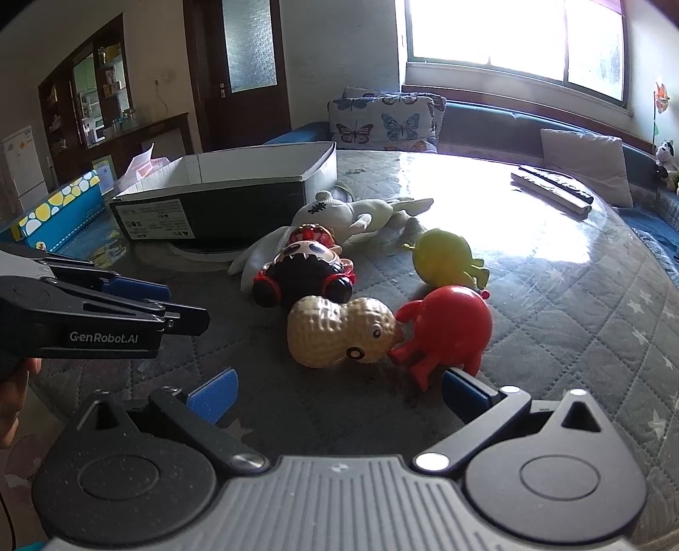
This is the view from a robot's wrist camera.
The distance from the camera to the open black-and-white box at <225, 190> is 11.9 inches.
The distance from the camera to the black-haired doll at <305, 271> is 8.2 inches.
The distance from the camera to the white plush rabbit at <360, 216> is 11.5 inches.
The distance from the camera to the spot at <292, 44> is 64.1 inches.
